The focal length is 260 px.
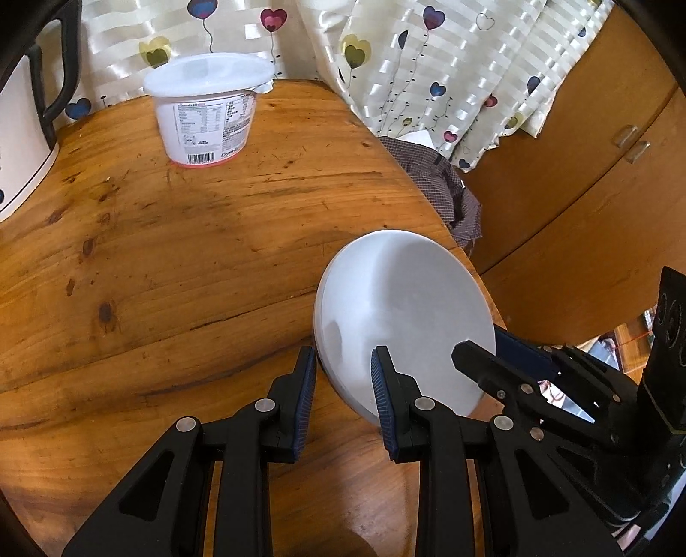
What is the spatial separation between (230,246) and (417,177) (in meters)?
0.50

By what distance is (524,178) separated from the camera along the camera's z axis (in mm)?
616

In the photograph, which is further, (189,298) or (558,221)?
(558,221)

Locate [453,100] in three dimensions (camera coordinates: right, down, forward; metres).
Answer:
(0.307, -0.511, 0.536)

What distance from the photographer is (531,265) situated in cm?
69.4

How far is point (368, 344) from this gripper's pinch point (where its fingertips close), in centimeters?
2.3

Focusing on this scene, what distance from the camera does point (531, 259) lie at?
689 mm

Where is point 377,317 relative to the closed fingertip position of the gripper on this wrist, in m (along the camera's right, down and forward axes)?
(0.022, -0.017, 0.026)

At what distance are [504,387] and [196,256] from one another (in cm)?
20.5

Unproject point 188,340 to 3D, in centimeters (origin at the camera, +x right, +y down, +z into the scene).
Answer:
(-9.5, 3.3, 14.2)

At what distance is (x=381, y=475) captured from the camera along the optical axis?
0.14 metres

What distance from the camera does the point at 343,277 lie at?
13.3 cm

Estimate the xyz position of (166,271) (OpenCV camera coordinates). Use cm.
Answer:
(-12.1, -1.1, 15.4)

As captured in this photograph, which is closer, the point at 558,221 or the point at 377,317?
the point at 377,317

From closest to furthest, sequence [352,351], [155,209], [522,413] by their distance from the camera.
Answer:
[522,413] → [352,351] → [155,209]

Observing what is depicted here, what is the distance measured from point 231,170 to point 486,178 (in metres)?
0.82

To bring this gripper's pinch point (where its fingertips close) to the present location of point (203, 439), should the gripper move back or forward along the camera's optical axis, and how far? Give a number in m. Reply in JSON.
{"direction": "back", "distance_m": 0.068}

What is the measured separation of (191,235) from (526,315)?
969mm

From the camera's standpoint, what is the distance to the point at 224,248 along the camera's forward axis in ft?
0.58

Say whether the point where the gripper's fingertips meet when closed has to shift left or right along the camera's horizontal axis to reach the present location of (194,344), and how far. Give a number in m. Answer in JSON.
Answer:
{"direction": "left", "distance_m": 0.090}

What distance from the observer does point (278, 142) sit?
0.25m

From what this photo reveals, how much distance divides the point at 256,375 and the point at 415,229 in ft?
0.63

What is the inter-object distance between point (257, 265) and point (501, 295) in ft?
3.00

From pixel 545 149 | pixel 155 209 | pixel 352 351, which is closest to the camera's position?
pixel 352 351

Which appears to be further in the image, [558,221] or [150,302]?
[558,221]

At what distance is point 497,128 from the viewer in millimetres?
539

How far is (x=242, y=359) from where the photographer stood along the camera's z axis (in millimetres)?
149
